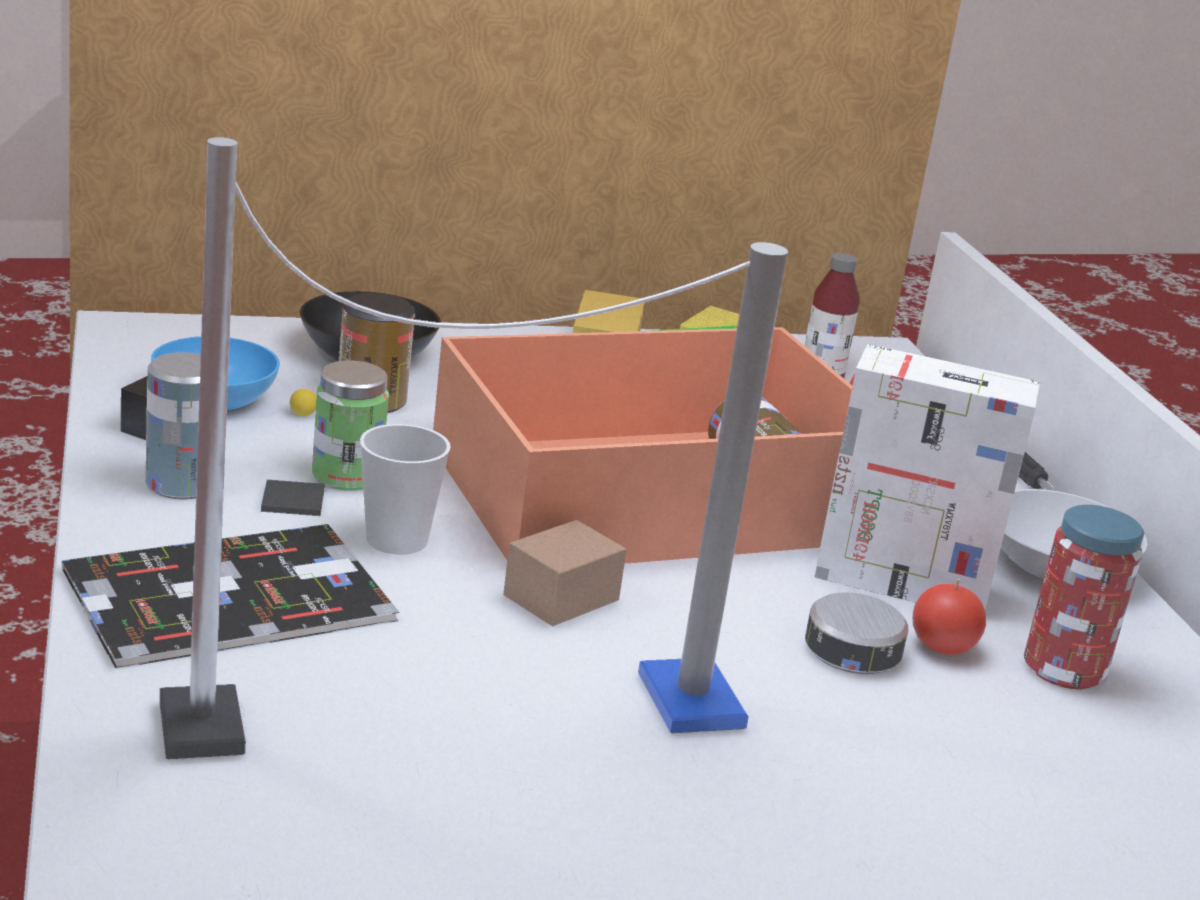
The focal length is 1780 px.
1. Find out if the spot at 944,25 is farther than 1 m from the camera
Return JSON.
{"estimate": true}
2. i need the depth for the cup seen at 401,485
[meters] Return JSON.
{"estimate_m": 1.55}
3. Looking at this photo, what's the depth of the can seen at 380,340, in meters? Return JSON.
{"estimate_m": 1.81}
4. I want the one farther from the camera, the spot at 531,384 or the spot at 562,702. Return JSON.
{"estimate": "spot at 531,384"}
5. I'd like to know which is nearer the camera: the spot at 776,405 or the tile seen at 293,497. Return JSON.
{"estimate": "tile seen at 293,497"}
